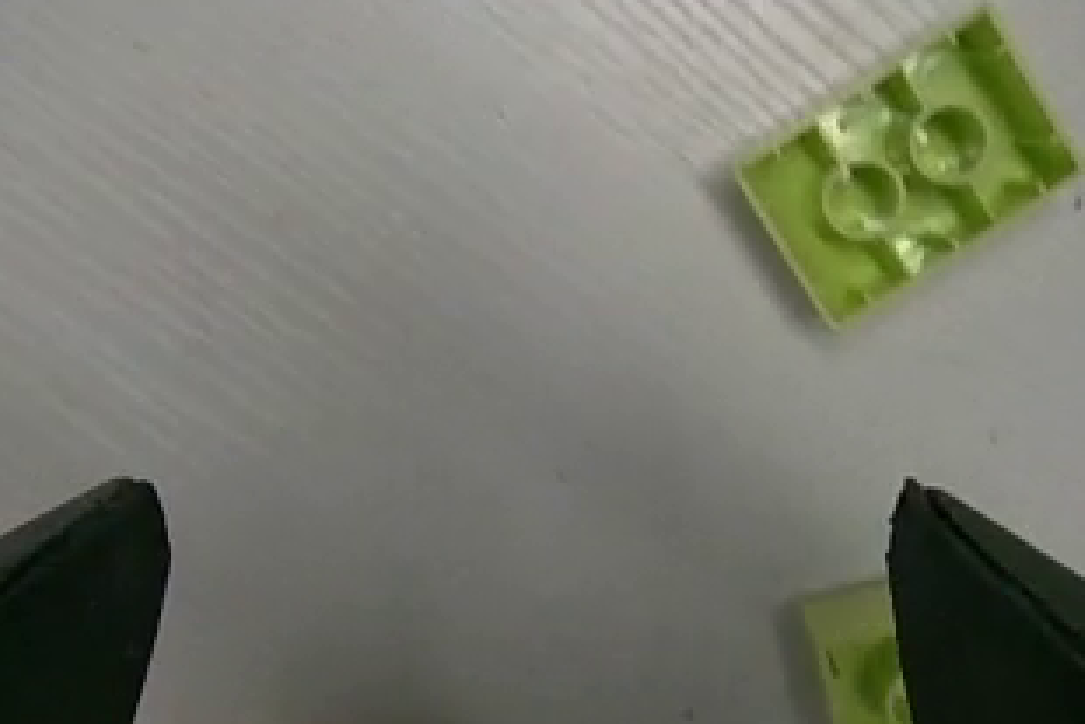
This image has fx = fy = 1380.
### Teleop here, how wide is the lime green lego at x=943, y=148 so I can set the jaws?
1.2 inches

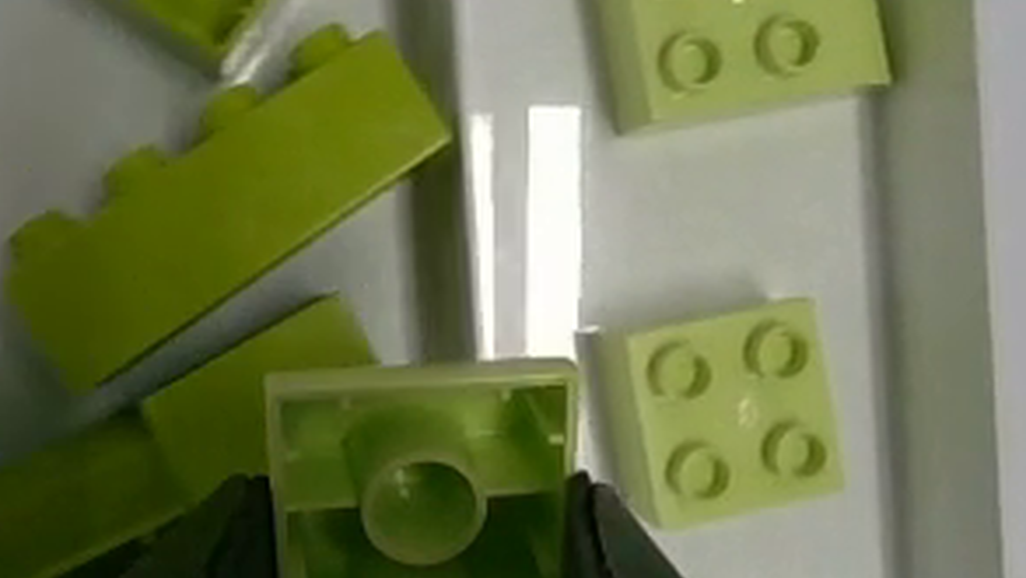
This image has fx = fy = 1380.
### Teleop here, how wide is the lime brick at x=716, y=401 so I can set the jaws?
1.4 inches

